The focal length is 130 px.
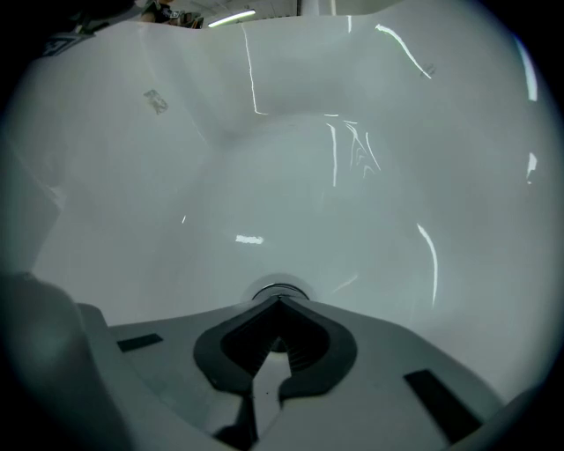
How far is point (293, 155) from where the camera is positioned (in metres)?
0.322

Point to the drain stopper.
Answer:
(276, 290)

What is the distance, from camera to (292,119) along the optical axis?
0.394 m

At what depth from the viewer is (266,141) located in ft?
1.147

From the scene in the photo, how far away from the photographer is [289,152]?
1.071ft

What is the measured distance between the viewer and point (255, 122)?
1.267ft

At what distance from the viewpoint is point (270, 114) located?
41.2cm
